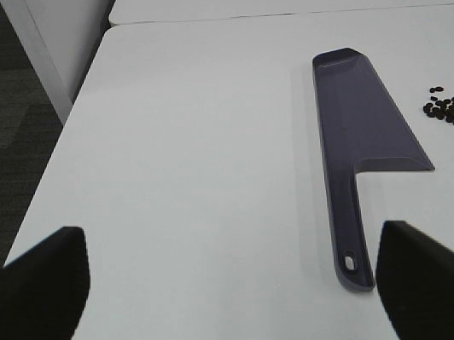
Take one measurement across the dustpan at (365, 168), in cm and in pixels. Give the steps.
True span ≈ 11.2 cm
Opposite edges: (325, 173), (429, 161)
Span in pixels = √((429 - 325)² + (173 - 161)²) = 105 px
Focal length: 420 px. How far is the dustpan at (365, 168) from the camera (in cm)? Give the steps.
Distance from the camera = focal length · true span / span in pixels = 420 · 11.2 / 105 = 44.8 cm
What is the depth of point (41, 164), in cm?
132.4
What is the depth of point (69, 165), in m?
0.480
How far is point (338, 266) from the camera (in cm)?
37.4
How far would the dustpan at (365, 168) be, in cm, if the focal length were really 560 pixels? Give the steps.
Distance from the camera = focal length · true span / span in pixels = 560 · 11.2 / 105 = 59.7 cm
